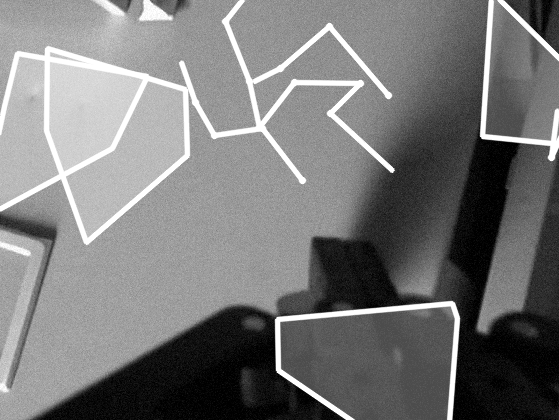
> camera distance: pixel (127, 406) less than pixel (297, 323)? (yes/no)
Yes
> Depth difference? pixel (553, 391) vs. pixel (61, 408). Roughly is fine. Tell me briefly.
Roughly 24 mm.
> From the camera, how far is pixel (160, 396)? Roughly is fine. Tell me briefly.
Looks like 97 mm.
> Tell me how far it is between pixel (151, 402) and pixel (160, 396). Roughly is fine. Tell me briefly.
approx 2 mm
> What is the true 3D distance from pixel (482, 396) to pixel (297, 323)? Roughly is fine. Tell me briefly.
About 43 mm, straight-line.
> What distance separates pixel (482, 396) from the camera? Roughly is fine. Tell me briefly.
Looks like 97 mm.
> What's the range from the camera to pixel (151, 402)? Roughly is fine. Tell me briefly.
95 mm from the camera.
